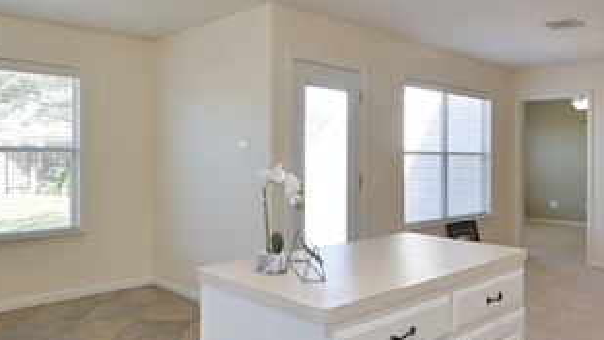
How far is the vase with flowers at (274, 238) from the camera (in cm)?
175.0
